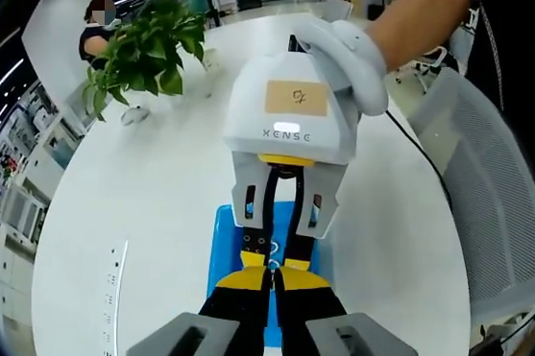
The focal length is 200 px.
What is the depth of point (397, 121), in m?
0.362
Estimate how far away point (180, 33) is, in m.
0.355
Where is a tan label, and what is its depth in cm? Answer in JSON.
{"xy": [303, 98], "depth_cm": 7.8}
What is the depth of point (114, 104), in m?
0.738
